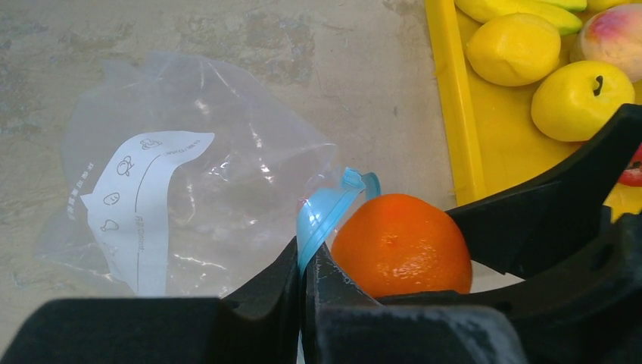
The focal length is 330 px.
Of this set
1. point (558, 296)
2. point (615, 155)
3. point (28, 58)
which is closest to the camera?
point (558, 296)

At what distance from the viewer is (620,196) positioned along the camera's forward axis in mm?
346

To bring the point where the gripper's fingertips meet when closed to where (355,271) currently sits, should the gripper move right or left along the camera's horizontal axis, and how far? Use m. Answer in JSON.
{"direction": "right", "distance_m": 0.022}

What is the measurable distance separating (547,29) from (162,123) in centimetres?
37.8

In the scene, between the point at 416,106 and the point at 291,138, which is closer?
the point at 291,138

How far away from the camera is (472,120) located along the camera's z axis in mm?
283

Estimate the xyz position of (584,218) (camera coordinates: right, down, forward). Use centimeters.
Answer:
(12.0, 1.5, 14.9)

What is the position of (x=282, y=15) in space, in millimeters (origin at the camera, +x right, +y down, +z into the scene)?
(-47, -182, 348)

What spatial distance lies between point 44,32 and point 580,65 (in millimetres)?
523

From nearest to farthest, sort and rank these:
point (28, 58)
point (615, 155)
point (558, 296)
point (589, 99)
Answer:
point (558, 296) < point (615, 155) < point (589, 99) < point (28, 58)

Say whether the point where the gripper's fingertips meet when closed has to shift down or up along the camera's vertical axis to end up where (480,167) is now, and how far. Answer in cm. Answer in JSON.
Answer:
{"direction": "up", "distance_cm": 3.9}

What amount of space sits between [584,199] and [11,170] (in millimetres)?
443

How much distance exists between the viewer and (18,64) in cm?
31.7

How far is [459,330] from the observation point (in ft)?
0.103

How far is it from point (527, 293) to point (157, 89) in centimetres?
34.6

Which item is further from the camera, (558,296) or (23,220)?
(23,220)

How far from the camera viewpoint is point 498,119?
1.149 ft

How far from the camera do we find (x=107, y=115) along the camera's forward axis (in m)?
0.316

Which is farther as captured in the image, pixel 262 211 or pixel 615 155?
pixel 262 211

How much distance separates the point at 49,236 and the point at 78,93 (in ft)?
0.458

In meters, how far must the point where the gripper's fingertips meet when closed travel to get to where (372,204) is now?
0.043

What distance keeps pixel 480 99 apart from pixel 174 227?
339 millimetres

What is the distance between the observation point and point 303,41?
1.136ft

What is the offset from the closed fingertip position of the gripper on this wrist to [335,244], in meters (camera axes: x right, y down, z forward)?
(0.013, 0.007, 0.025)

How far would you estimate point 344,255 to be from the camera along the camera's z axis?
16.3 cm

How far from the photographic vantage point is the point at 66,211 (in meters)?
0.301

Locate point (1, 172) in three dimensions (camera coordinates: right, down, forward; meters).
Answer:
(-0.304, -0.011, 0.302)
